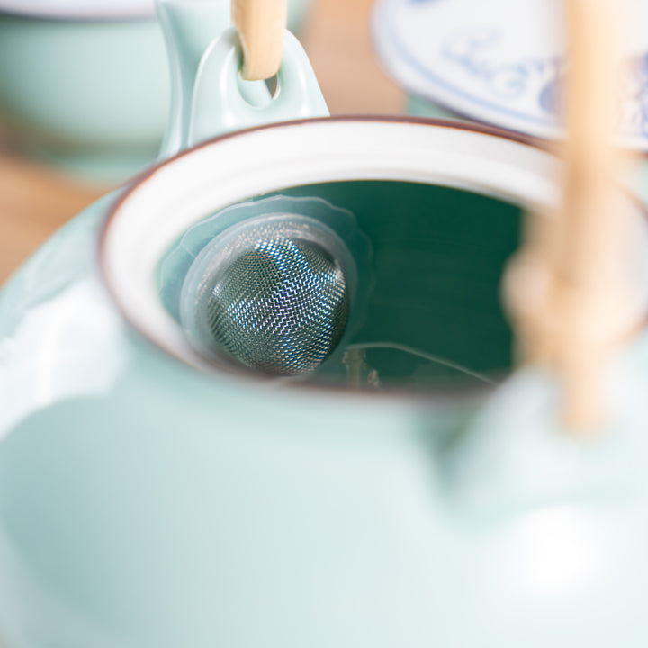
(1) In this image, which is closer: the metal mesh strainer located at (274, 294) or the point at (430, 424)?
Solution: point at (430, 424)
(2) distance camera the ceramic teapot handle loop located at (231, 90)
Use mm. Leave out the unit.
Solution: 228
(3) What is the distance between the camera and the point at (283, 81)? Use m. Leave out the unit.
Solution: 0.233
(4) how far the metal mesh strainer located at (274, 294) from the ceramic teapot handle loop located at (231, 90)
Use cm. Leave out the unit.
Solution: 4.4
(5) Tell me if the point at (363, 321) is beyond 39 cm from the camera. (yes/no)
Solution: no
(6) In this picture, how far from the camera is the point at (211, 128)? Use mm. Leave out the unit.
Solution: 227
